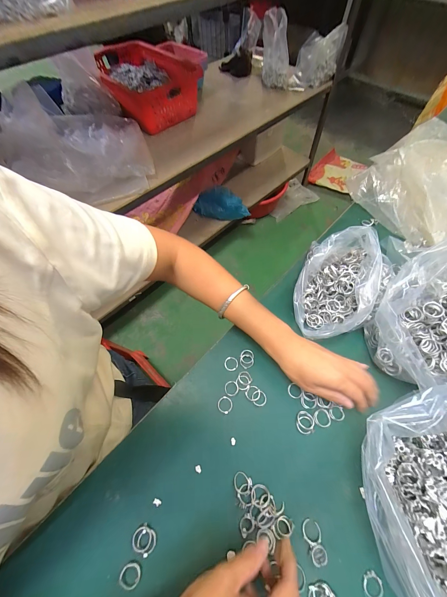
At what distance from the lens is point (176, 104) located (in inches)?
34.02

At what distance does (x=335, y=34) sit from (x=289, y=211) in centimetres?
73.7

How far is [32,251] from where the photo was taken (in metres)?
0.17

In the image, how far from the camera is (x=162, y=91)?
807 millimetres

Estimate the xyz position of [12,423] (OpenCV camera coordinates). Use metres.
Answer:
(-0.154, 0.091, 0.170)

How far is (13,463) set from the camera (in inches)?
6.78

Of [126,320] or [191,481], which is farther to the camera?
[126,320]

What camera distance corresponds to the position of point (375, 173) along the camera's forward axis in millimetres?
496

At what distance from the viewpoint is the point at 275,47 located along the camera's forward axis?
3.170ft

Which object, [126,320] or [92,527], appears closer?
[92,527]

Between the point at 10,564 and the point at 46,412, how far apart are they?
0.24 metres

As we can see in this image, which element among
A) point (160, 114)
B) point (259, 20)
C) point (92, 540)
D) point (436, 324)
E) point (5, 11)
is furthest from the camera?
point (259, 20)

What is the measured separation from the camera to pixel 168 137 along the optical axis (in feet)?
2.90

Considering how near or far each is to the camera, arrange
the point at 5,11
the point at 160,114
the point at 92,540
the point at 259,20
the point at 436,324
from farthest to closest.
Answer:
the point at 259,20 > the point at 160,114 > the point at 5,11 > the point at 436,324 > the point at 92,540

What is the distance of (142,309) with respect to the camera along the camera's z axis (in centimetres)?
123.8

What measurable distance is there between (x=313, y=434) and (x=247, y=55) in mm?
1410

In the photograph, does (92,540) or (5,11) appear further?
(5,11)

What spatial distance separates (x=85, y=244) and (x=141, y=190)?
607 mm

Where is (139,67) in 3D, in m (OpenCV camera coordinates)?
(-0.320, -0.875, 0.885)

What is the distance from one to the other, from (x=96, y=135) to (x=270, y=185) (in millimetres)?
863

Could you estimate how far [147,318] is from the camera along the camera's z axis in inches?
48.97

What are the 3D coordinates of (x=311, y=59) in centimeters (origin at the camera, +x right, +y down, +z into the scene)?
(34.7, -94.4, 92.2)

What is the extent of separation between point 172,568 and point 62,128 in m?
1.16
